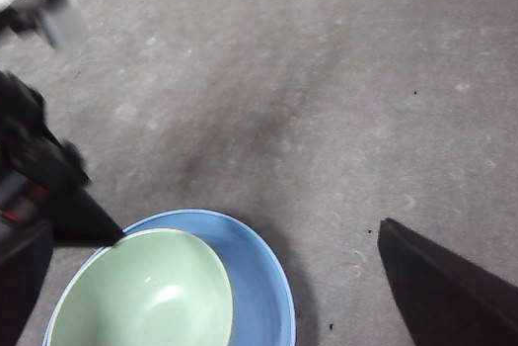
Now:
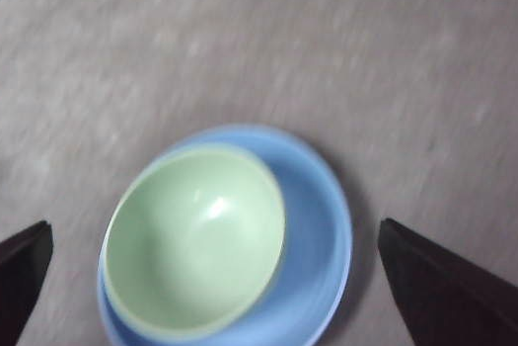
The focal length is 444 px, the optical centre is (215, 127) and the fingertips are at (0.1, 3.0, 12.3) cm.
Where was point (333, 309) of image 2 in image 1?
out of view
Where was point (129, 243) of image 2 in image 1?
[76, 329]
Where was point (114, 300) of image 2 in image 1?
out of view
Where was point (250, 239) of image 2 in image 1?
[199, 327]
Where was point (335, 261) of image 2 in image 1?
out of view
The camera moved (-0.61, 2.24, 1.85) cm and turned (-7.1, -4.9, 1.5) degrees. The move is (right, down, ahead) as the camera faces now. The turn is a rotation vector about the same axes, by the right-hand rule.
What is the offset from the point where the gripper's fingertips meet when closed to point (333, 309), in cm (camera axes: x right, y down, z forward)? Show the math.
Match in image 1: out of view, so can't triangulate
Depth by eye ~ 27.5 cm
Right of the camera = (x - centre x) * depth / focal length = (333 - 215) * 27.5 / 444 = 7.3 cm
Down from the camera = (y - centre y) * depth / focal length = (309 - 127) * 27.5 / 444 = 11.3 cm
From the fingertips = (right, down, depth) - fingertips = (7.3, 11.3, 27.5) - (0.1, 3.0, 12.3) = (7.2, 8.3, 15.2) cm
Is that point where the fingertips would close? no
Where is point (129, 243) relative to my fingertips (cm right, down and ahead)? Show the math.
Match in image 1: (76, 329)
Lens distortion: small
Corrected for the turn = (76, 329) rotated by (7.1, 4.9, -1.5) degrees = (126, 265)
Shift in y = 265 - 243 = 22 px
Pixels from centre = 265 - 127 = 138 px
Depth = (focal length * move down - pixels from centre * move ahead) / shift = (444 * 2.24 - 138 * 1.85) / 22 = (994.56 - 255.3) / 22 = 739.26 / 22 = 33.6 cm
Right of the camera = (x - centre x) * depth / focal length = (129 - 215) * 33.6 / 444 = -6.5 cm
Down from the camera = (y - centre y) * depth / focal length = (243 - 127) * 33.6 / 444 = 8.8 cm
From the fingertips = (right, down, depth) - fingertips = (-6.5, 8.8, 33.6) - (0.1, 3.0, 12.3) = (-6.6, 5.8, 21.3) cm
Is that point where the fingertips would close? no
